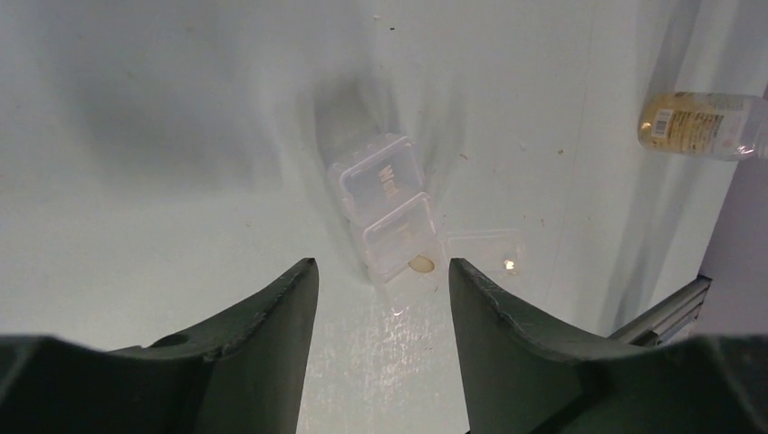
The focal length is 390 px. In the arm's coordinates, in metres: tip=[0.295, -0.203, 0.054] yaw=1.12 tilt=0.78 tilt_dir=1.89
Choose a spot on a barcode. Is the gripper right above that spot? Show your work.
Barcode: pixel (665, 113)
Going straight down, the gripper lands at: (326, 229)
Offset right in the picture ~ 0.305 m
Offset up in the picture ~ 0.037 m
Picture right, in the arm's axes = (cos(yaw), sin(yaw)) = (cos(1.12), sin(1.12)) = (0.436, 0.900)
Picture up, in the arm's axes = (-sin(yaw), cos(yaw)) = (-0.900, 0.436)
Move = offset right * picture right + offset up * picture up = 0.305 * (0.436, 0.900) + 0.037 * (-0.900, 0.436) = (0.100, 0.291) m
Goal = tip + move = (0.295, -0.203) + (0.100, 0.291) = (0.395, 0.088) m
Distance to move = sqrt(0.100**2 + 0.291**2) = 0.308 m
Lined up (within 0.02 m)? 0.308 >= 0.02, so no
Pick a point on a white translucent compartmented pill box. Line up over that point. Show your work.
White translucent compartmented pill box: pixel (377, 175)
Going straight down, the gripper lands at: (326, 229)
Offset right in the picture ~ 0.022 m
Offset up in the picture ~ 0.025 m
Picture right, in the arm's axes = (cos(yaw), sin(yaw)) = (cos(1.12), sin(1.12)) = (0.436, 0.900)
Picture up, in the arm's axes = (-sin(yaw), cos(yaw)) = (-0.900, 0.436)
Move = offset right * picture right + offset up * picture up = 0.022 * (0.436, 0.900) + 0.025 * (-0.900, 0.436) = (-0.013, 0.031) m
Goal = tip + move = (0.295, -0.203) + (-0.013, 0.031) = (0.282, -0.172) m
Distance to move = sqrt((-0.013)**2 + 0.031**2) = 0.034 m
Lined up to begin with (within 0.02 m)? 0.034 >= 0.02, so no
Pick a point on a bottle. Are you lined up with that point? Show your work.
Bottle: pixel (710, 126)
Going straight down, the gripper lands at: (326, 229)
Offset right in the picture ~ 0.306 m
Offset up in the picture ~ 0.031 m
Picture right, in the arm's axes = (cos(yaw), sin(yaw)) = (cos(1.12), sin(1.12)) = (0.436, 0.900)
Picture up, in the arm's axes = (-sin(yaw), cos(yaw)) = (-0.900, 0.436)
Move = offset right * picture right + offset up * picture up = 0.306 * (0.436, 0.900) + 0.031 * (-0.900, 0.436) = (0.106, 0.289) m
Goal = tip + move = (0.295, -0.203) + (0.106, 0.289) = (0.401, 0.086) m
Distance to move = sqrt(0.106**2 + 0.289**2) = 0.308 m
Lined up (within 0.02 m)? 0.308 >= 0.02, so no
